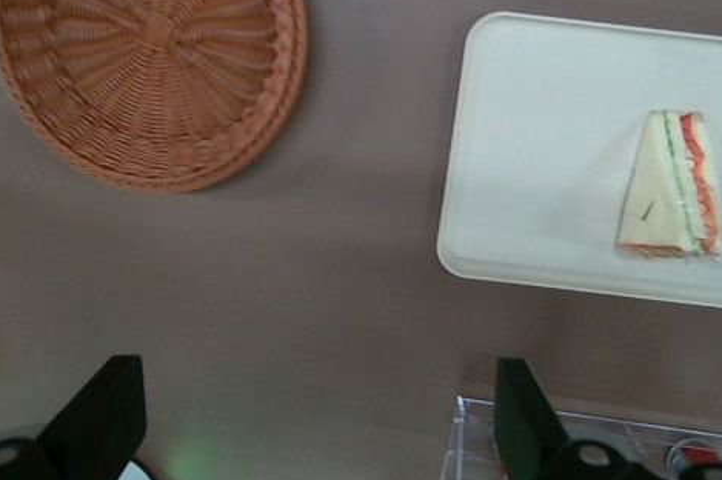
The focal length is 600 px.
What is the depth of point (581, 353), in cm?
63.7
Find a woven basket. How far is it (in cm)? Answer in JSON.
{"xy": [147, 17], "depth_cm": 56.6}
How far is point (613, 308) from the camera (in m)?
0.623
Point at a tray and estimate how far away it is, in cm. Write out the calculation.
Pixel: (558, 94)
Opposite edges: (634, 295), (665, 31)
Size in the image = √((665 - 634)² + (295 - 31)²) = 266 px
True size ≈ 26.6 cm
Distance = focal length × true size / size in the image = 600 × 26.6 / 266 = 60.0 cm
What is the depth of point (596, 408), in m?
0.652
